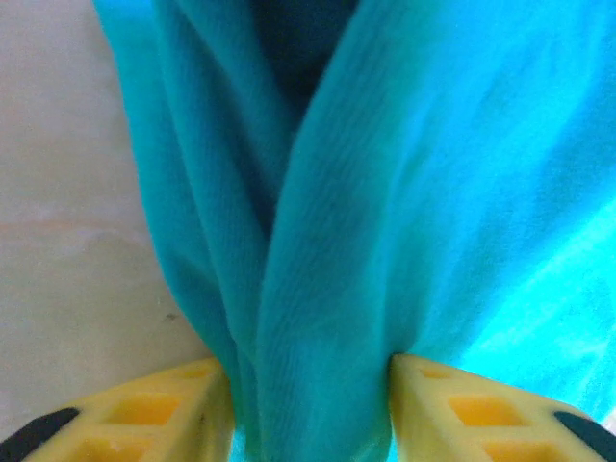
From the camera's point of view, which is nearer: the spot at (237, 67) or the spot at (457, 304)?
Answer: spot at (237, 67)
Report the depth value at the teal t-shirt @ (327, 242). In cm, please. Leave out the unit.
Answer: 6.8
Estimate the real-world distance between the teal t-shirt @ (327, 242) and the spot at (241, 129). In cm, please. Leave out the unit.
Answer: 2.5
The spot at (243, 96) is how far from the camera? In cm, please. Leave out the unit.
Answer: 6.4
